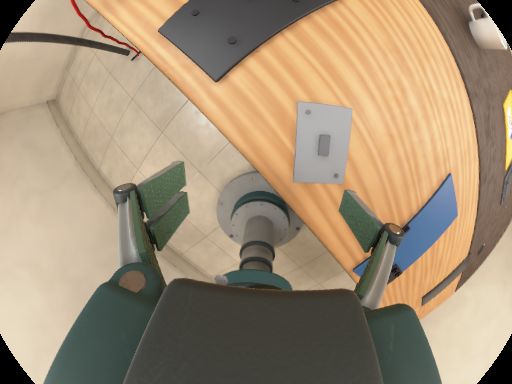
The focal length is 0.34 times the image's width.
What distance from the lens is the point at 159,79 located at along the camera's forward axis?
2.603ft

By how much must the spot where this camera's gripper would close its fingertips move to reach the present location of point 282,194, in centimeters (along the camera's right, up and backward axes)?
(2.7, -0.1, -5.7)

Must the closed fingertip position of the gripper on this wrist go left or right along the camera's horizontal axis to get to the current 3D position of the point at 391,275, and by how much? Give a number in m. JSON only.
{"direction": "right", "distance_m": 0.296}

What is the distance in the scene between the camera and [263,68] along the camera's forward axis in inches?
6.56

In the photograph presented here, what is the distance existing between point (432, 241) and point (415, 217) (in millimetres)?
132

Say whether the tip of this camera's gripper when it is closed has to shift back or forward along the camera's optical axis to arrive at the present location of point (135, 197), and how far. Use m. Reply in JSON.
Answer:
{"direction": "back", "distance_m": 0.083}

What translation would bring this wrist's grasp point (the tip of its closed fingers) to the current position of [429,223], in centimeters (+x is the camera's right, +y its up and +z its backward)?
(33.8, -6.0, -5.1)

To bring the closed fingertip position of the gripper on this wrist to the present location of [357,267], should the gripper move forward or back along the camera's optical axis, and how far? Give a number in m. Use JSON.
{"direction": "forward", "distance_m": 0.102}

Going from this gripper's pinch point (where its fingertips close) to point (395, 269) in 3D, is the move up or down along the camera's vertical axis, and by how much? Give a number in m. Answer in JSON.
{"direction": "down", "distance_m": 0.164}

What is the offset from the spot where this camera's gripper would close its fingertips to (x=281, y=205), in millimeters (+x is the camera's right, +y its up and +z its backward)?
(130, -71, -775)

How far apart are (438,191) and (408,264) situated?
184mm

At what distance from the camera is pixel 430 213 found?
0.217 metres

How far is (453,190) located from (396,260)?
0.635 feet

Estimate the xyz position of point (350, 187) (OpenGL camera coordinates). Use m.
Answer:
(0.130, 0.006, -0.219)

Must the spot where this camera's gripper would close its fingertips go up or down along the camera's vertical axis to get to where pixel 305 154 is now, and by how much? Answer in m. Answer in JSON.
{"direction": "up", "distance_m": 0.048}

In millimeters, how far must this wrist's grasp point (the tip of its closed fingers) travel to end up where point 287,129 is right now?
83

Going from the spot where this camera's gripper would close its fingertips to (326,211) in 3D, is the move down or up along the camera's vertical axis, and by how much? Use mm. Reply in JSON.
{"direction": "down", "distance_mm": 25}

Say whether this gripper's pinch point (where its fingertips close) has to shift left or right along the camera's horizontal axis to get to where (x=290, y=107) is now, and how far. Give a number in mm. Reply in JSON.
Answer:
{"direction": "right", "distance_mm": 31}

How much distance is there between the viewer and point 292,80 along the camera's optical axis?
17.0 centimetres

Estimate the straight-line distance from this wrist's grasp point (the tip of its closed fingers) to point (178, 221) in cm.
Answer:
9.1
